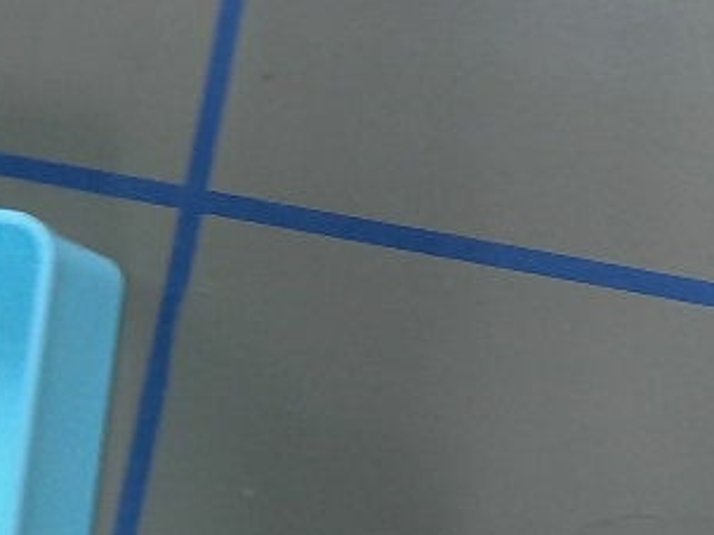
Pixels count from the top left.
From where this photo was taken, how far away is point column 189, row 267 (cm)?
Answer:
46.4 cm
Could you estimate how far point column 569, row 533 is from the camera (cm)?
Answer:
44.2 cm
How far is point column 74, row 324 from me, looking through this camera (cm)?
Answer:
40.0 cm
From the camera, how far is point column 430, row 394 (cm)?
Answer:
45.1 cm
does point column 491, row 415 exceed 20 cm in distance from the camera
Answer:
yes
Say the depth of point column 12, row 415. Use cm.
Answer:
47.0 cm
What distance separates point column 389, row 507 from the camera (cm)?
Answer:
45.2 cm
